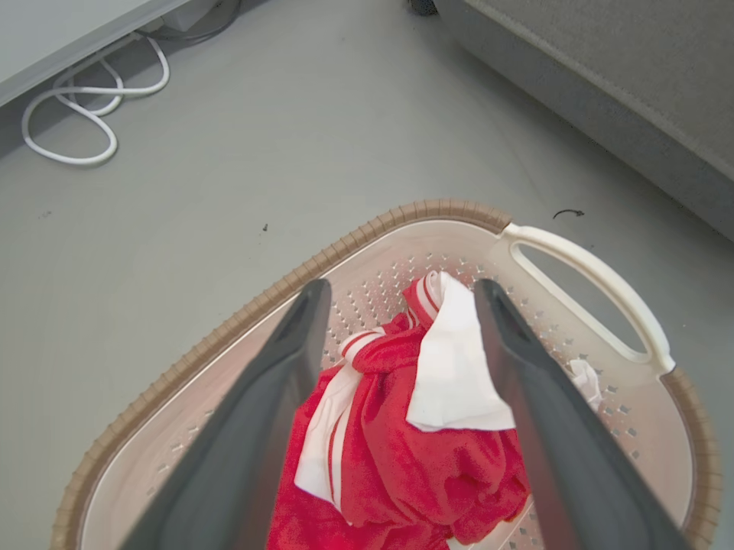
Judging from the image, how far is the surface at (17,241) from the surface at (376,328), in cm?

About 42.6 cm.

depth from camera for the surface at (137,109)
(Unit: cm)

Roughly 50.4 cm from the viewpoint.

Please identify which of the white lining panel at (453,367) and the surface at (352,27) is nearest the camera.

The white lining panel at (453,367) is nearer the lens.

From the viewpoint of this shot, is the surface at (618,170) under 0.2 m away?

no

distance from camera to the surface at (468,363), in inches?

Its depth is about 8.9 in.

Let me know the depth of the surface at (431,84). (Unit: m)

It's 0.478 m away.

